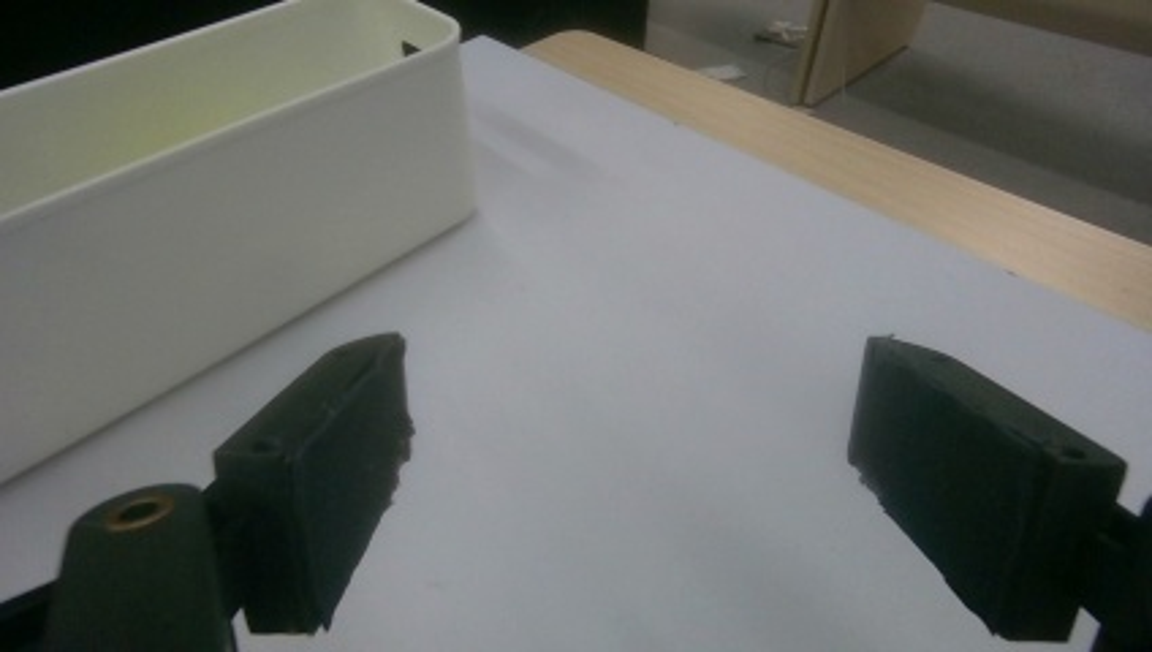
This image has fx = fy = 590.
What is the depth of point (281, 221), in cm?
23.7
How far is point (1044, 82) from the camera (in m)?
1.721
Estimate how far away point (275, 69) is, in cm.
28.7
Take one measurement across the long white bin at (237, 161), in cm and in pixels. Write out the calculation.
True size ≈ 12.8 cm
Edges: (120, 58), (271, 328)
Apparent size = √((271 − 120)² + (328 − 58)²) = 309 px
